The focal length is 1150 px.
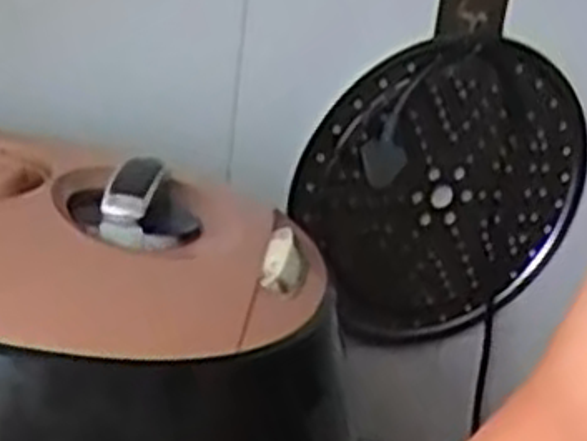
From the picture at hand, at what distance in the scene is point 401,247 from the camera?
2.915 ft

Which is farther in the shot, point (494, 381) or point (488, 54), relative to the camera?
point (494, 381)

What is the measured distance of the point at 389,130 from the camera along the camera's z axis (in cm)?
83.0

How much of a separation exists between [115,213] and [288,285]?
90 mm

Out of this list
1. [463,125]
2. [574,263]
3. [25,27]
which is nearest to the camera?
[25,27]

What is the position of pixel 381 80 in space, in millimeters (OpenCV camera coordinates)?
(63, -100, 818)

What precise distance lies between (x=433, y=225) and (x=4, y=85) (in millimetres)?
339

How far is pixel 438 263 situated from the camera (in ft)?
2.991

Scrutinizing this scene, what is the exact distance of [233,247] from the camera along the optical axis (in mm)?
557

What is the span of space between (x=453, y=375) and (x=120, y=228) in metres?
0.488

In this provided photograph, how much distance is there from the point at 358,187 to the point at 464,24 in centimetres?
14.1

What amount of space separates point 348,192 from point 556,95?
0.183 m

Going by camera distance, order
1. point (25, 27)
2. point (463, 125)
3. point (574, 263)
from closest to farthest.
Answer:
point (25, 27) < point (463, 125) < point (574, 263)

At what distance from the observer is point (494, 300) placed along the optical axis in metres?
0.948

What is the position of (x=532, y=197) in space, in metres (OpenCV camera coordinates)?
(0.192, -0.019, 0.917)

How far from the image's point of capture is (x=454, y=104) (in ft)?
2.791

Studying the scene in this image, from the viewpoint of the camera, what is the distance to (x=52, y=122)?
2.904 feet

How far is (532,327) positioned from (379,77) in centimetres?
28.0

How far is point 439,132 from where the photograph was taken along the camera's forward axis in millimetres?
858

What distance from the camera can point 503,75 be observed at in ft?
2.814

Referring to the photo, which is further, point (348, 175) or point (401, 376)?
point (401, 376)

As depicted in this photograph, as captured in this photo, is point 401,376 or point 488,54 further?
point 401,376

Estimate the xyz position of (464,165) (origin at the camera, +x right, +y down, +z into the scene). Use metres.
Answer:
(0.132, -0.042, 0.882)
